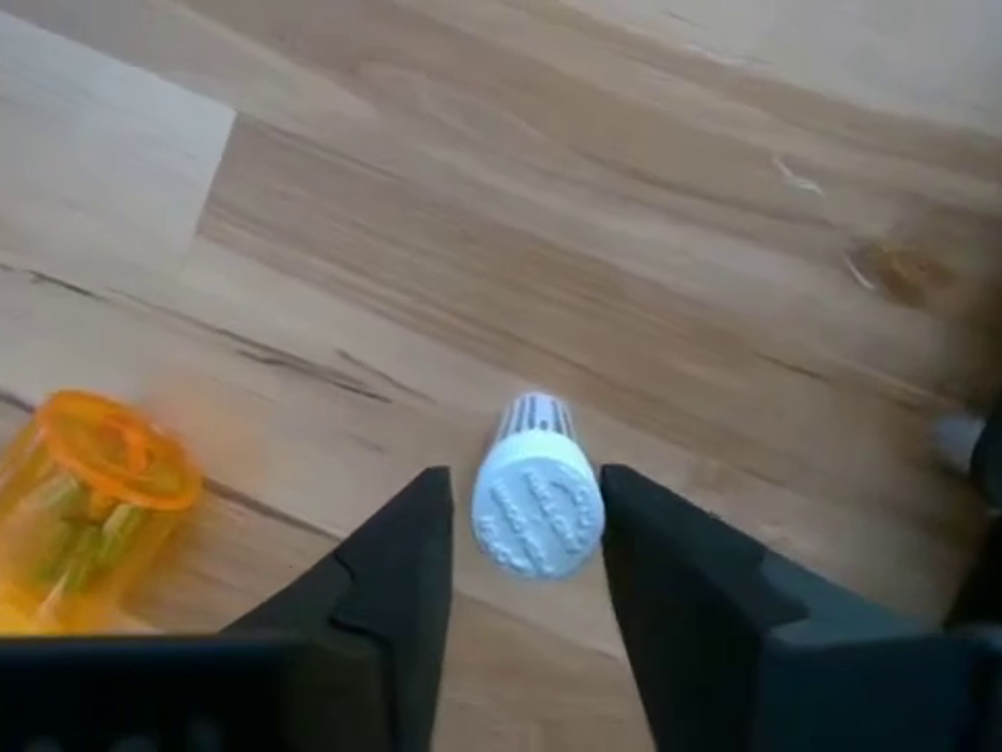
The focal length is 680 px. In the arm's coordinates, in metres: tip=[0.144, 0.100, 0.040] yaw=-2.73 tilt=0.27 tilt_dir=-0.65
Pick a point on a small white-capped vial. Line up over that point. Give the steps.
Small white-capped vial: pixel (537, 508)
Where the gripper would land: (537, 494)
Offset right in the picture ≈ 0.001 m
Offset up in the picture ≈ 0.002 m
Picture right, in the arm's axes = (cos(yaw), sin(yaw)) = (cos(-2.73), sin(-2.73)) = (-0.916, -0.400)
Picture up, in the arm's axes = (-sin(yaw), cos(yaw)) = (0.400, -0.916)
Move = offset right * picture right + offset up * picture up = 0.001 * (-0.916, -0.400) + 0.002 * (0.400, -0.916) = (0.000, -0.002) m
Target = tip + move = (0.144, 0.100) + (0.000, -0.002) = (0.144, 0.098) m
Length of the move = sqrt(0.000^2 + (-0.002)^2) = 0.002 m
Lined up already (within 0.02 m)? 0.002 < 0.02, so yes
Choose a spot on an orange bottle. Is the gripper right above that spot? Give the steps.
Orange bottle: pixel (74, 521)
Where the gripper would land: (537, 494)
Offset right in the picture ≈ -0.109 m
Offset up in the picture ≈ -0.020 m
Picture right, in the arm's axes = (cos(yaw), sin(yaw)) = (cos(-2.73), sin(-2.73)) = (-0.916, -0.400)
Picture up, in the arm's axes = (-sin(yaw), cos(yaw)) = (0.400, -0.916)
Move = offset right * picture right + offset up * picture up = -0.109 * (-0.916, -0.400) + (-0.020) * (0.400, -0.916) = (0.092, 0.062) m
Target = tip + move = (0.144, 0.100) + (0.092, 0.062) = (0.236, 0.162) m
Length of the move = sqrt(0.092^2 + 0.062^2) = 0.111 m
Lined up (within 0.02 m)? 0.111 >= 0.02, so no
